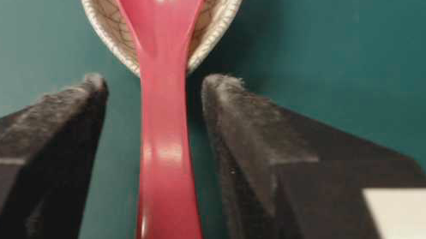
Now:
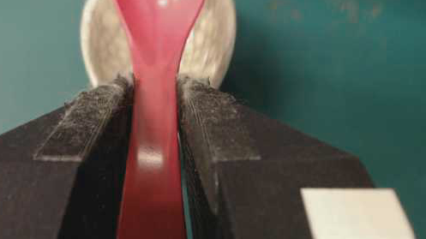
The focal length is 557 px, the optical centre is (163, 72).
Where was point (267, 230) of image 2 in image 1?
on the gripper
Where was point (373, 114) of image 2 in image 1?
[394, 69]
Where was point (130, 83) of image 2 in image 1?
moved
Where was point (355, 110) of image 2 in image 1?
[374, 63]
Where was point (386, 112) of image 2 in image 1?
[408, 67]
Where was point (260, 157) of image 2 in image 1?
on the gripper
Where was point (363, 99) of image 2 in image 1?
[383, 52]
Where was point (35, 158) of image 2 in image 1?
on the gripper
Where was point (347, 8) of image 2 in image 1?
out of view
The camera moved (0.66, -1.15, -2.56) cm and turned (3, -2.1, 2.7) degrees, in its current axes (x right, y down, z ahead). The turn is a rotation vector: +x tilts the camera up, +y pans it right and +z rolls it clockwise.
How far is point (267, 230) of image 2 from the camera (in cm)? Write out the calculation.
Match in image 1: it moves with the camera, so can't triangulate
Depth by eye ≈ 7.7 cm
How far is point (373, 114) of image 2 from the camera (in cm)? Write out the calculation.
Match in image 1: (394, 69)
Lens distortion: small
Without the rotation = (394, 69) rotated by (-3, 2.1, -2.7) degrees = (419, 87)
Disparity in x = 419 - 373 = 46 px
Pixels from centre = 419 - 163 = 256 px
Depth = (focal length × move right - pixels from centre × move ahead) / disparity = (557 × 0.66 - 256 × (-2.56)) / 46 = (367.62 - (-655.36)) / 46 = 1022.98 / 46 = 22.2 cm
